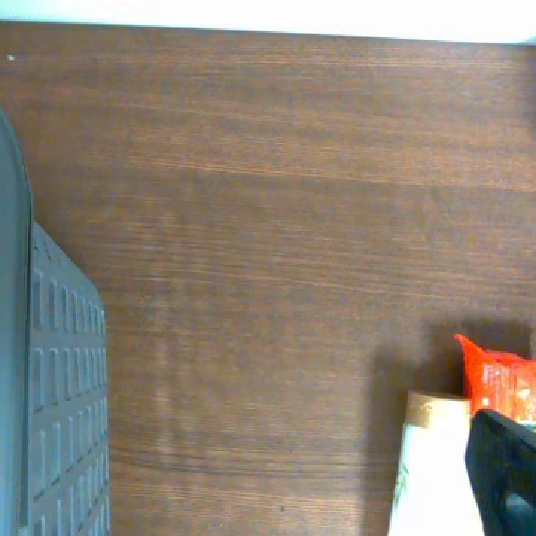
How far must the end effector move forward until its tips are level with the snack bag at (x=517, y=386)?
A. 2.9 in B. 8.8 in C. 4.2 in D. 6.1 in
B.

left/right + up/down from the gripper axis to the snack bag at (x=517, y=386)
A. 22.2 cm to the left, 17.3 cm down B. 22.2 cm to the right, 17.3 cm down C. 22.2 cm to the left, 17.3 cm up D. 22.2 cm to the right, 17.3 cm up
B.

